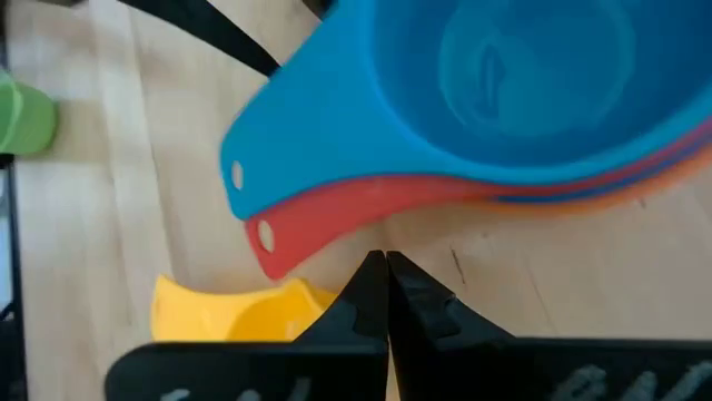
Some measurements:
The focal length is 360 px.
<question>I need to point straight at the light blue measuring cup at <510, 93>. How much left/right, how much up/down? Roughly is fine. Spell it out.</question>
<answer>right by four centimetres, up by five centimetres</answer>
<question>Ignoring left-right and up-down, how far ahead of the fingers along the gripper's pointing direction is the light blue measuring cup at <510, 93>? Roughly is fine. Spell it out.</question>
<answer>four centimetres</answer>
